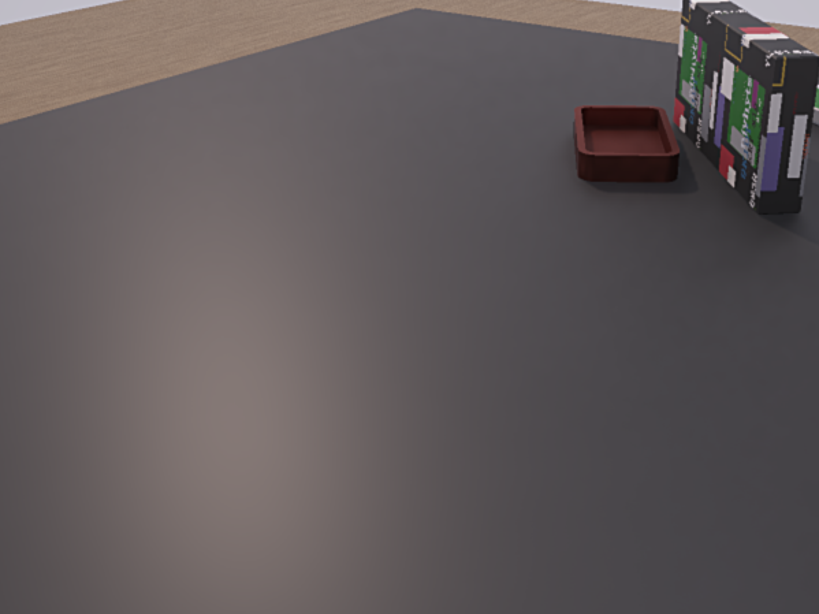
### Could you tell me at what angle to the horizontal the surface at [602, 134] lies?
~0 deg.

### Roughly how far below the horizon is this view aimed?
~27 deg.

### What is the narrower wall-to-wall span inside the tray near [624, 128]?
~4.6 cm.

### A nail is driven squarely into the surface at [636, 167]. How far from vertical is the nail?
~90 deg.

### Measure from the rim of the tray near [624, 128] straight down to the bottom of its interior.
~1.1 cm.

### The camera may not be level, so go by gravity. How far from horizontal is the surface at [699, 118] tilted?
~90 deg.

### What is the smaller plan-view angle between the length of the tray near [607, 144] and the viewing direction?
~7 deg.

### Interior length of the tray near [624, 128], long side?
~8.5 cm.

